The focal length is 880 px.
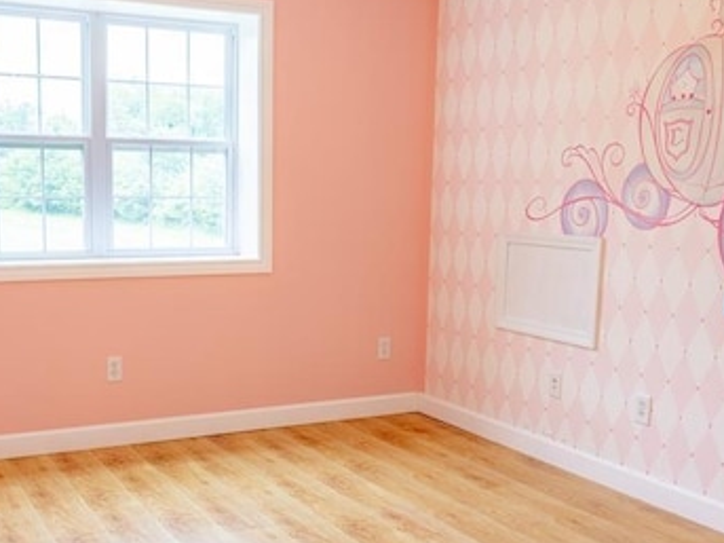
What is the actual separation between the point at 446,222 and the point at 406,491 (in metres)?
1.71

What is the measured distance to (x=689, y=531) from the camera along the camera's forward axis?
345 cm

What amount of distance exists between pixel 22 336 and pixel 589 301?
2582mm

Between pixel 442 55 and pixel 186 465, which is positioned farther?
pixel 442 55

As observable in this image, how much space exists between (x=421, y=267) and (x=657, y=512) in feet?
6.34

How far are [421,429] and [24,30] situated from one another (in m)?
2.82

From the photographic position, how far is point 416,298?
5.08 metres

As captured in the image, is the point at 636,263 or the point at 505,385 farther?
the point at 505,385

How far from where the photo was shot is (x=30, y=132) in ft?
13.3

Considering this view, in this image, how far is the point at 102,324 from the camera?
13.6 feet

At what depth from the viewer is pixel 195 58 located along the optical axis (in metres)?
4.50

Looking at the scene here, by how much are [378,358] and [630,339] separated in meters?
1.53

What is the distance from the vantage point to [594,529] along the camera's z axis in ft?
11.2

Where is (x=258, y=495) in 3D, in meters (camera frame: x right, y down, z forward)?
(-0.43, 0.93, 3.61)

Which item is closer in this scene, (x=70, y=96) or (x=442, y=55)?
(x=70, y=96)

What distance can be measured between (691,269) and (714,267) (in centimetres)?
10

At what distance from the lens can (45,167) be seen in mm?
4103

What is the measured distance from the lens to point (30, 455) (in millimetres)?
3948

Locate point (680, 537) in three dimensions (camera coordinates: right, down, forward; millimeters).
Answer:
(1174, 992, 3382)

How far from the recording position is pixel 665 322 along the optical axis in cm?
369

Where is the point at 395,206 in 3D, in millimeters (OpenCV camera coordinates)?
(177, -358, 4956)
